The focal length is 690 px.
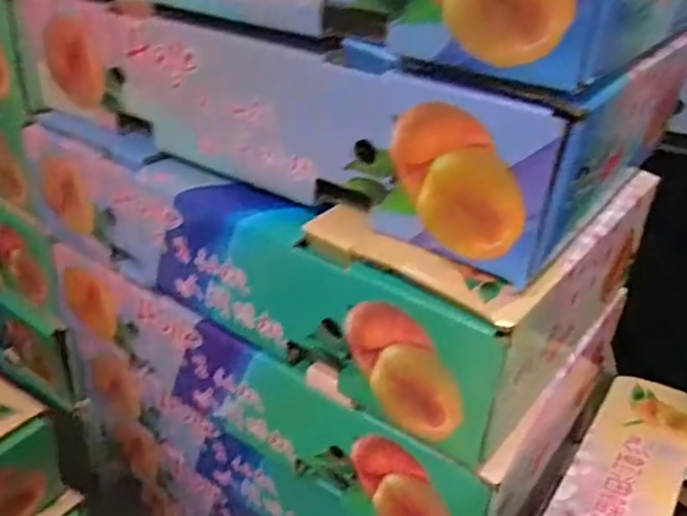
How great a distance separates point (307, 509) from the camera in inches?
20.35

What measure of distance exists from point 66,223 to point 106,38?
0.499ft

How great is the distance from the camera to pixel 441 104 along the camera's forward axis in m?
0.327

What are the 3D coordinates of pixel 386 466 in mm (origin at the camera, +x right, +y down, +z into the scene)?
(26, 127, 421)

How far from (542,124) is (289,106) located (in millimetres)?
142

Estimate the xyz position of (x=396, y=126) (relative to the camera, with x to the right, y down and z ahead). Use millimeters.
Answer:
(27, -66, 346)

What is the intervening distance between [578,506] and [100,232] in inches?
15.36

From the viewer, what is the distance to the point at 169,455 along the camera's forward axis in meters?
0.625

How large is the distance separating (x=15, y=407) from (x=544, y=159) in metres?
0.419

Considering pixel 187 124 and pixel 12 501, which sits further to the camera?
pixel 12 501

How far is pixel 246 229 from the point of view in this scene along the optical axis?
408 millimetres

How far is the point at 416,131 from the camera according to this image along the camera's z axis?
338 millimetres

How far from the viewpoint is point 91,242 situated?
51.7cm

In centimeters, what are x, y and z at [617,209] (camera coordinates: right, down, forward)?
(17.1, -3.0, 43.3)

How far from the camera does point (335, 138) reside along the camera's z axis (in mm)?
372

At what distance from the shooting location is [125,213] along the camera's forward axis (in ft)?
1.562

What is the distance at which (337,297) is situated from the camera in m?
0.381

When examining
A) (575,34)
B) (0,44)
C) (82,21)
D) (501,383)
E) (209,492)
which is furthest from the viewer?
(209,492)

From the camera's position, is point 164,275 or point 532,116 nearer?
point 532,116

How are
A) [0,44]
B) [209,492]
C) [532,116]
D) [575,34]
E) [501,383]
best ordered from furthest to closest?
[209,492], [0,44], [501,383], [532,116], [575,34]

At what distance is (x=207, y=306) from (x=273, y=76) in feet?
0.536

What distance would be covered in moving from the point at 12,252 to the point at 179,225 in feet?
0.882

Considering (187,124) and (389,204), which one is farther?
(187,124)
